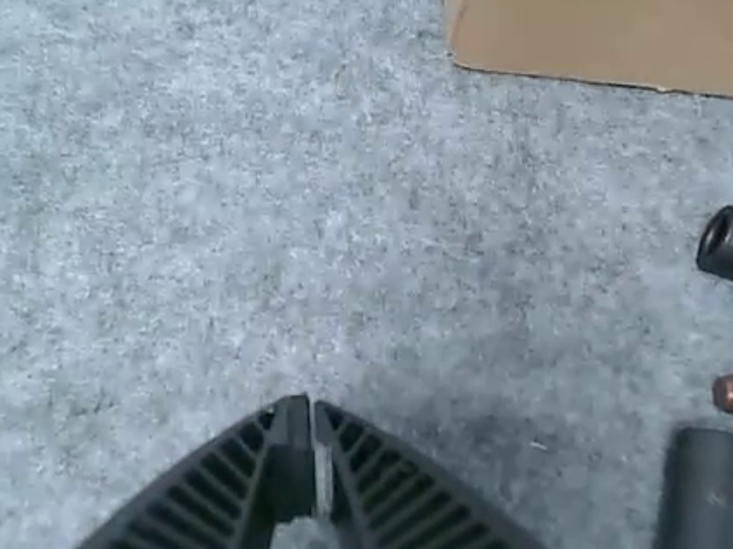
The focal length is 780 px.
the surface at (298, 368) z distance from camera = 18.6 cm
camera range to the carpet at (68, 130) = 20.8 cm
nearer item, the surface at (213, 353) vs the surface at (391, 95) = the surface at (213, 353)
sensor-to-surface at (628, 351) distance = 20.0 cm
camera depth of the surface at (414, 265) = 20.3 cm
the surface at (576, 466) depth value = 18.4 cm
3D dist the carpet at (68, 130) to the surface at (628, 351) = 15.7 cm
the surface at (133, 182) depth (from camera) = 20.3 cm
